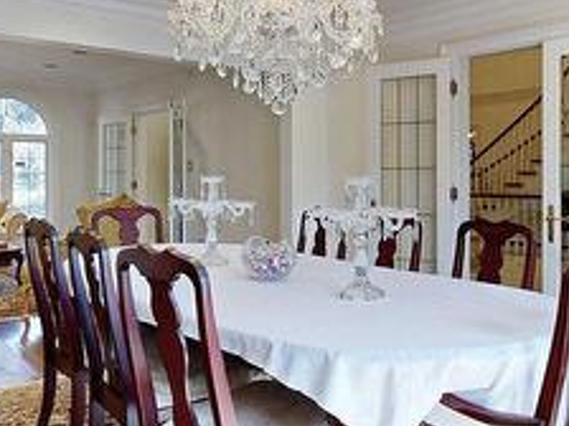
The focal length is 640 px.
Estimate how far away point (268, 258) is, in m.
2.58
